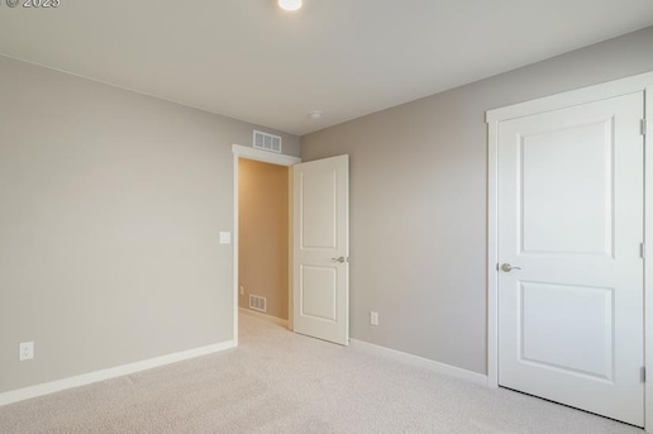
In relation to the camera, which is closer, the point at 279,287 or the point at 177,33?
the point at 177,33

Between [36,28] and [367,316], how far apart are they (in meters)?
3.51

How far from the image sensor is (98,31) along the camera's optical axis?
2105mm

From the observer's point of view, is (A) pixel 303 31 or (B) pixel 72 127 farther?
(B) pixel 72 127

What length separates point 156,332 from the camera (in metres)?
3.00

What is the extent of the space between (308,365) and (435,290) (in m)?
1.37

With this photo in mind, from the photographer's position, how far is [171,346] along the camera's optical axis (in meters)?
3.09

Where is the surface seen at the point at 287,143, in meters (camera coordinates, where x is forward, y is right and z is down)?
(4.27, -0.50, -0.91)

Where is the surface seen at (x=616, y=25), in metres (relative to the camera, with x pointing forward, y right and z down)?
(2.23, 1.78, -1.17)

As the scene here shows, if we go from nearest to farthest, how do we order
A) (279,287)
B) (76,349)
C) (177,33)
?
(177,33) → (76,349) → (279,287)

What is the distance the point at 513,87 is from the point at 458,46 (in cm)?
67

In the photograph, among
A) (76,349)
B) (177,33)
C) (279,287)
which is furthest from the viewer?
(279,287)

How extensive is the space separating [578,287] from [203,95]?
338cm

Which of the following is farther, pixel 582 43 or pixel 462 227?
pixel 462 227

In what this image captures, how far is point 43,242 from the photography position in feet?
7.97

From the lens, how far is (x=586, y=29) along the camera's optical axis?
2.25 metres

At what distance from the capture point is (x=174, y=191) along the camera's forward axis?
320cm

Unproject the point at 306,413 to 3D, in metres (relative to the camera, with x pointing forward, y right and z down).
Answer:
(2.21, -0.14, 1.33)

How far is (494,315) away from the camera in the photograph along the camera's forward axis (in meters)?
2.75

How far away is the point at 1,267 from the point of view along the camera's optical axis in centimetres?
224

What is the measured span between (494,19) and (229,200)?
8.95 feet

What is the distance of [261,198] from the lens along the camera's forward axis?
16.1 feet

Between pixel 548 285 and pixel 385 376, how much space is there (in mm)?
1467
